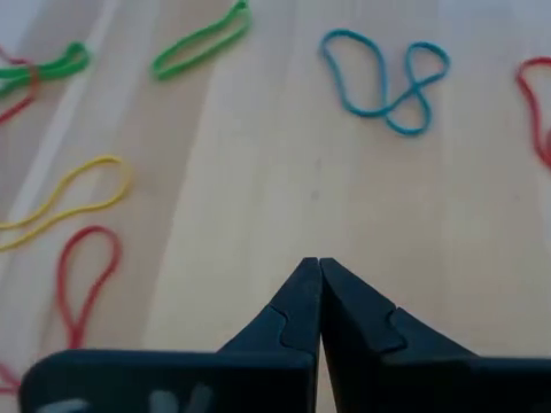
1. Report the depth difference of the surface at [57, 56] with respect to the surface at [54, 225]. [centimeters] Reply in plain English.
4.9 cm more distance.
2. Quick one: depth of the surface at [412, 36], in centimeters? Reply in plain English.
I'd estimate 23.9 cm.
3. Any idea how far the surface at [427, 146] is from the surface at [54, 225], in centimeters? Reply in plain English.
Approximately 20.9 cm.
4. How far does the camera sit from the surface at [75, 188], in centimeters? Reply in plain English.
Depth: 20.8 cm.
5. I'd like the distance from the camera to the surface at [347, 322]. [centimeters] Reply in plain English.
The surface at [347, 322] sits about 7.2 cm away.
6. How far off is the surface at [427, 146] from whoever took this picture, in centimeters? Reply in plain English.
Somewhere near 20.6 cm.
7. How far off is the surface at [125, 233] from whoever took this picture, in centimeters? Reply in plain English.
That's 19.6 cm.
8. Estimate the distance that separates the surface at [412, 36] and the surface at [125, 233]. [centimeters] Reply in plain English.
Approximately 21.2 cm.
